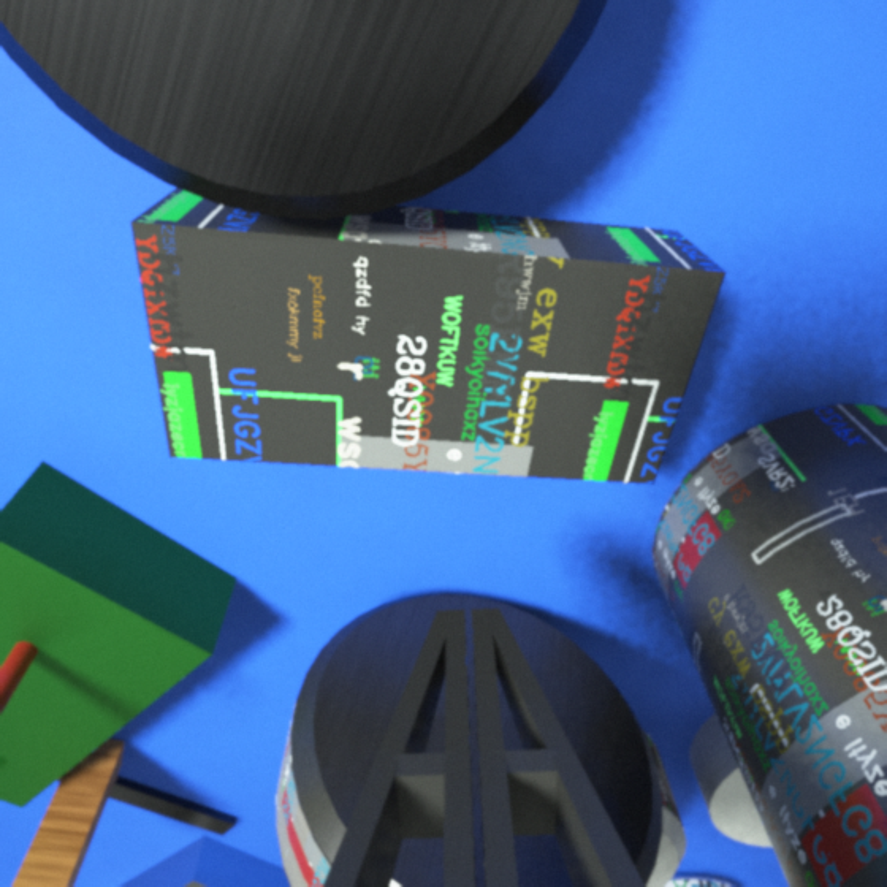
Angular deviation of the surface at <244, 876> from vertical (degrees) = 0°
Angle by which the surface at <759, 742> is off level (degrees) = 90°
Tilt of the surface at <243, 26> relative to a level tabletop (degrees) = 0°
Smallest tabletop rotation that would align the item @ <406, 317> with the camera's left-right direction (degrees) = 5°
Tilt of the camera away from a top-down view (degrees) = 34°
